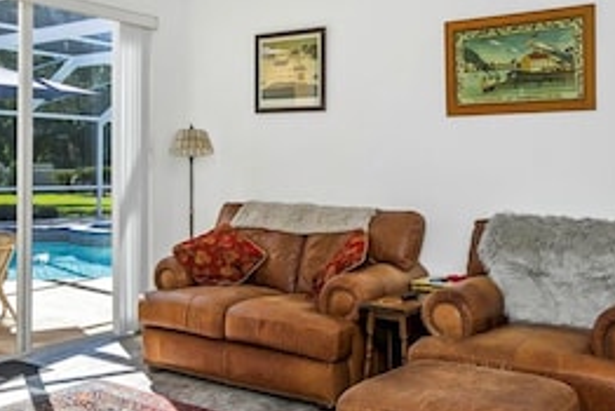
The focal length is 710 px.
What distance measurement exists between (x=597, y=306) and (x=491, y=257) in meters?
0.59

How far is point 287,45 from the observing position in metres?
4.98

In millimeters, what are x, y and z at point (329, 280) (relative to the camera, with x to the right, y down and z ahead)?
(138, 398, 3855)

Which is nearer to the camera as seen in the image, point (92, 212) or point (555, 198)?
point (555, 198)

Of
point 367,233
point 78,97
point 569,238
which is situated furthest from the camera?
point 78,97

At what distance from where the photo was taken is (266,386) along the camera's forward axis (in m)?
3.91

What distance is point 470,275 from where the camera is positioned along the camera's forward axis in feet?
12.3

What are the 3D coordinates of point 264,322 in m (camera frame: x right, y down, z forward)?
(-0.21, 0.62, 3.85)

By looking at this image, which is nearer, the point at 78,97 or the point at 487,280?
the point at 487,280

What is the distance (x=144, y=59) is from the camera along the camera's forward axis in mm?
5457

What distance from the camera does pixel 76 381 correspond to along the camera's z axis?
427 cm

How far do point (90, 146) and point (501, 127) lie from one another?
2870 millimetres

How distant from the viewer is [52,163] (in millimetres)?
4935

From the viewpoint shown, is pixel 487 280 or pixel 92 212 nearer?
pixel 487 280

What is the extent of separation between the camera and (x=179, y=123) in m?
5.66

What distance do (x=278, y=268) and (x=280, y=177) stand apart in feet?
2.68

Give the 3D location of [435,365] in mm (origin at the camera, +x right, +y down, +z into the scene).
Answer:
(537, 652, 2908)

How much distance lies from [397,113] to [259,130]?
1.18 meters

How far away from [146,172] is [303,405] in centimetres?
241

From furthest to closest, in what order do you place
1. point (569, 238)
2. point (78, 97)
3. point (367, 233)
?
point (78, 97) > point (367, 233) > point (569, 238)

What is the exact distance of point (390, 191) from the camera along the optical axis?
4.53 meters

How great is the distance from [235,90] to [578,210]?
269 cm

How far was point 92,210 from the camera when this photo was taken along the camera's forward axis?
17.1 ft
